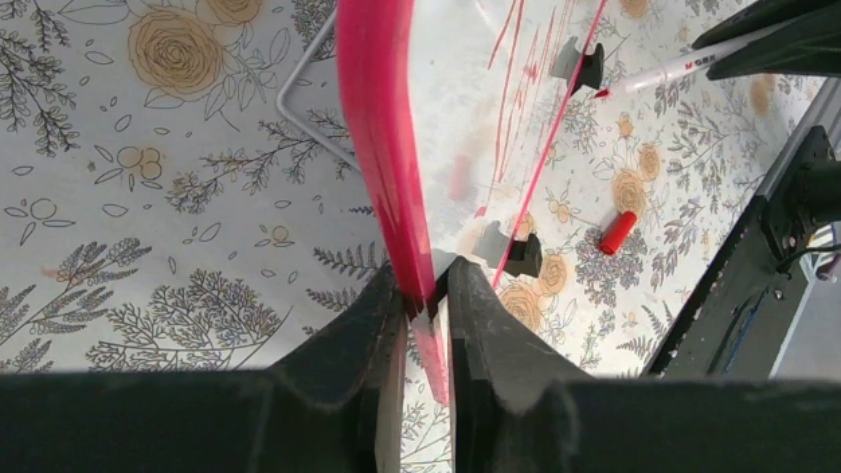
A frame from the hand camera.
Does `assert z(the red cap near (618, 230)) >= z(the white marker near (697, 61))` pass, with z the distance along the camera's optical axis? Yes
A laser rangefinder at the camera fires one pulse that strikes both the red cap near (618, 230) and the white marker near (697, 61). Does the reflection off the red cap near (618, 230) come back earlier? No
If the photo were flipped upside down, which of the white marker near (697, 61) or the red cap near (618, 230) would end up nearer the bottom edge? The white marker
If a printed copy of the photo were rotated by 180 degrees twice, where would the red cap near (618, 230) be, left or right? Right
